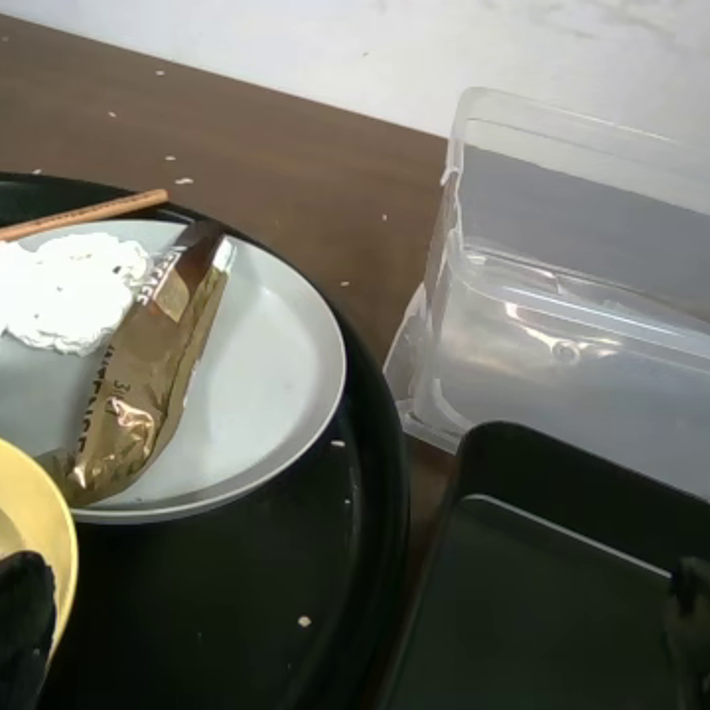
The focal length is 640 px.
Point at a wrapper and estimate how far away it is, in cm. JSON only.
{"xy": [135, 407], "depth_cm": 24.9}
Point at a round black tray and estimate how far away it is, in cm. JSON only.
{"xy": [188, 638], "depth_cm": 22.0}
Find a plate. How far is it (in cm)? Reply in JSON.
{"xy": [8, 387], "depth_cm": 27.7}
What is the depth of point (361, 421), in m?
0.298
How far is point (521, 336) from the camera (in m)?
0.253
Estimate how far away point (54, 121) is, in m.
0.464
